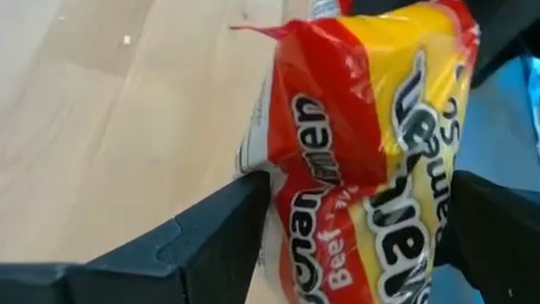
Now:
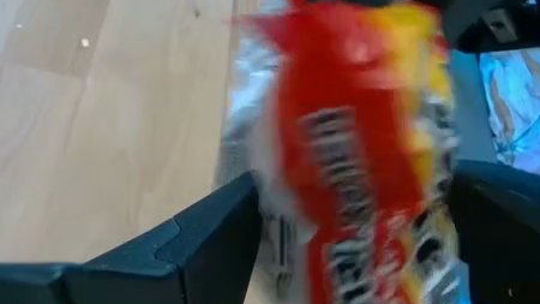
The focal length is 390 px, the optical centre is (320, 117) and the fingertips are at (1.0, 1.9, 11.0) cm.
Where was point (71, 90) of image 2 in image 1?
[108, 89]
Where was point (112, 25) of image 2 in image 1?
[156, 23]
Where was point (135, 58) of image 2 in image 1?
[177, 59]
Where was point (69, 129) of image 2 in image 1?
[102, 130]
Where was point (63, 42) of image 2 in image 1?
[103, 38]
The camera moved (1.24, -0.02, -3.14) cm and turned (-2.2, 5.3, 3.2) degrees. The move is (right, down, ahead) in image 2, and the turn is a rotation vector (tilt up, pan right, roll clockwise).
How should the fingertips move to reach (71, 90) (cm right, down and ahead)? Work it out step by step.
Same point in image 1: (108, 89)
Lens distortion: small, but the point shifts too little to triangulate reliably
Depth by eye ≈ 25.0 cm
Right of the camera = (x - centre x) * depth / focal length = (71 - 320) * 25.0 / 390 = -16.0 cm
Down from the camera = (y - centre y) * depth / focal length = (90 - 117) * 25.0 / 390 = -1.7 cm
Offset = (right, down, depth) - fingertips = (-16.0, -1.7, 25.0) - (1.0, 1.9, 11.0) = (-17.0, -3.6, 14.0) cm
Between the fingers? no
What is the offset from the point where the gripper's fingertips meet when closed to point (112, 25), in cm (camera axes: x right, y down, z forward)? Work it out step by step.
Same point in image 1: (156, 23)
Lens distortion: small
Corrected for the turn = (156, 23) rotated by (2.2, -5.3, -3.2) degrees = (104, 13)
Parallax in y = 13 - 25 = -12 px
Pixels from centre = 13 - 117 = -104 px
Depth = (focal length * move down - pixels from centre * move ahead) / parallax = (390 * (-0.02) - (-104) * (-3.14)) / (-12) = (-7.8 - 326.56) / (-12) = -334.36 / (-12) = 27.9 cm
Right of the camera = (x - centre x) * depth / focal length = (112 - 320) * 27.9 / 390 = -14.9 cm
Down from the camera = (y - centre y) * depth / focal length = (25 - 117) * 27.9 / 390 = -6.6 cm
Offset = (right, down, depth) - fingertips = (-14.9, -6.6, 27.9) - (1.0, 1.9, 11.0) = (-15.9, -8.5, 16.9) cm
Between the fingers? no
